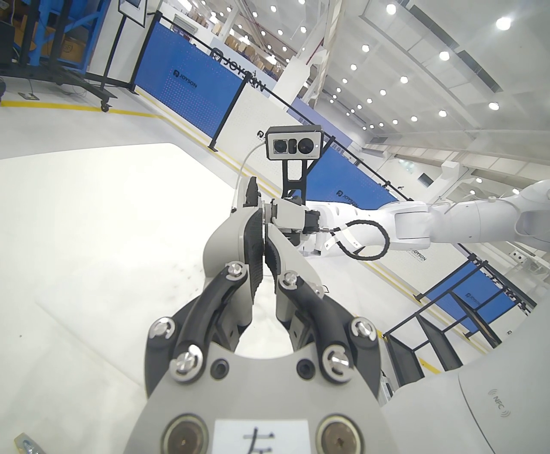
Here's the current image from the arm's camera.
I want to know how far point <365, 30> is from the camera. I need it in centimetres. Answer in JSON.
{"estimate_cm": 395}

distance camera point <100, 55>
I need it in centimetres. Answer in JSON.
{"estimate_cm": 228}

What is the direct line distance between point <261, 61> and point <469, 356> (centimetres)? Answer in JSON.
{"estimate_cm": 768}

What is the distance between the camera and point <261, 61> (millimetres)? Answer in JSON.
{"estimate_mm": 5411}

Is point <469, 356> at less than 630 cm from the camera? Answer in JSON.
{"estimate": true}

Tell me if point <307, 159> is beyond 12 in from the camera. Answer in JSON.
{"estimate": false}

